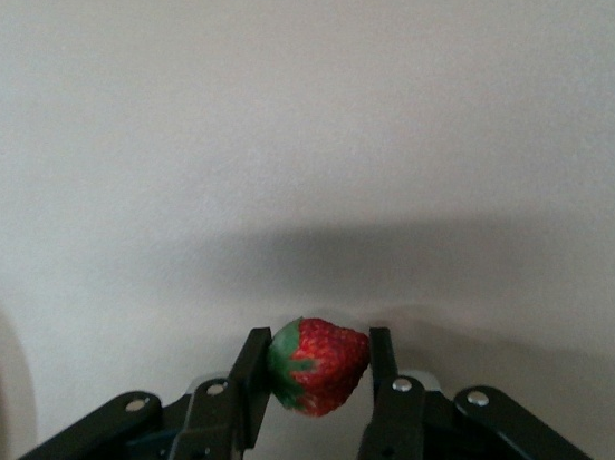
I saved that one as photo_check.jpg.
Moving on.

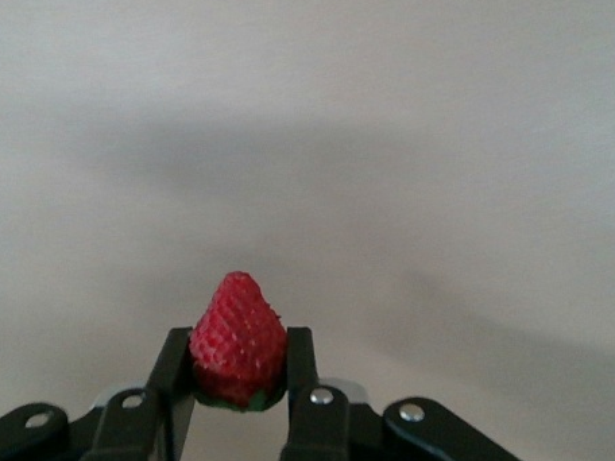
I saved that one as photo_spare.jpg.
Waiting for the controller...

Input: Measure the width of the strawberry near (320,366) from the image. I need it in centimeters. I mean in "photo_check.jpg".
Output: 3.2 centimeters
